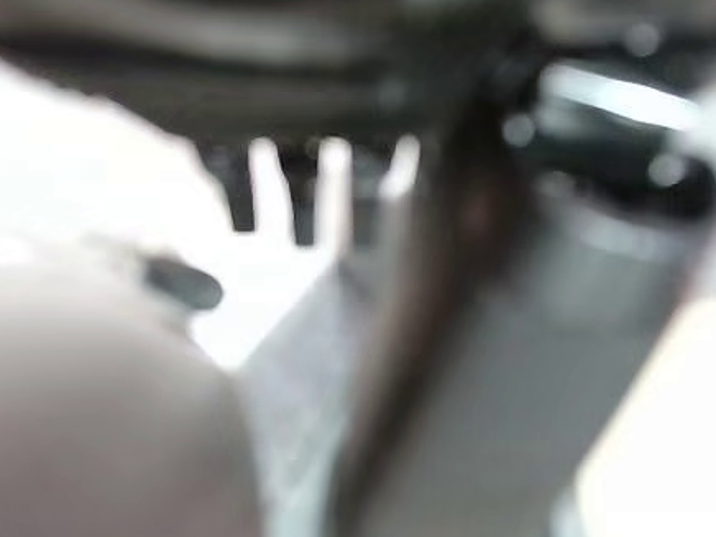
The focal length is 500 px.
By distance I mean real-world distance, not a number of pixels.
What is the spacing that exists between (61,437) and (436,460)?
6.3 cm

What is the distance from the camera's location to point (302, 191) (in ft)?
0.52

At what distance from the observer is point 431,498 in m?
0.08

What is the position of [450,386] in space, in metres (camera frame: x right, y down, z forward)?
(0.012, 0.015, 0.062)

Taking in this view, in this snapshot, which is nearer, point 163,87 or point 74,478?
point 163,87

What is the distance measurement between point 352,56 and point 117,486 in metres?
0.08

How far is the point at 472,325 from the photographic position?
56 millimetres

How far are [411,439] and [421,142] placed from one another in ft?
0.14

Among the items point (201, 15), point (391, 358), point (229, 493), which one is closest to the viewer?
point (201, 15)

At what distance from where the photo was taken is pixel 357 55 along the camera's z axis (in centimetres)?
5.0

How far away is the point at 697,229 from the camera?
0.05 metres

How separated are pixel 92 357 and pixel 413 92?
90mm

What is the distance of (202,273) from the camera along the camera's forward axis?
0.57 m

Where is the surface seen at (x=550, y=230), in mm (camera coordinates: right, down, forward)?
(18, -3, 47)

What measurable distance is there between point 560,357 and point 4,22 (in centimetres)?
6.6

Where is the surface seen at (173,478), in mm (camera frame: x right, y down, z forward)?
(-34, 39, 89)

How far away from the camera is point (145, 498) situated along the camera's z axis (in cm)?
8.4

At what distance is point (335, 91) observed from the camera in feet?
0.18

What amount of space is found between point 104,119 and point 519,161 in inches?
22.58

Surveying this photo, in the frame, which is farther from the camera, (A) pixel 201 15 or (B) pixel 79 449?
(B) pixel 79 449

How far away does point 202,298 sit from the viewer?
0.57 m

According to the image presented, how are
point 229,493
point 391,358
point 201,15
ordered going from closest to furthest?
point 201,15
point 391,358
point 229,493
